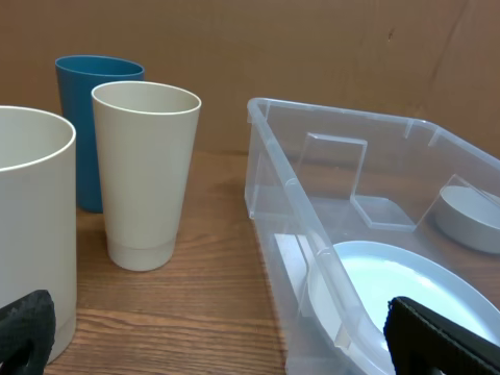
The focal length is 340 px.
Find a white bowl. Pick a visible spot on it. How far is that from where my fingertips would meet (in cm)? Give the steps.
Where the fingertips would meet: pixel (219, 308), depth ≈ 9.5 cm
White bowl: pixel (489, 225), depth ≈ 37.8 cm
Forward = object depth − fingertip depth = 37.8 − 9.5 = 28.3 cm
Right of the fingertips ≈ 30.1 cm
Down from the fingertips ≈ 0.8 cm
Total distance = √(forward² + right² + down²) = √(28.3² + 30.1² + 0.8²) = 41.3 cm
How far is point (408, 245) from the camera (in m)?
0.441
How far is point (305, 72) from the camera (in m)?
0.558
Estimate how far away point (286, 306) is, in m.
0.294
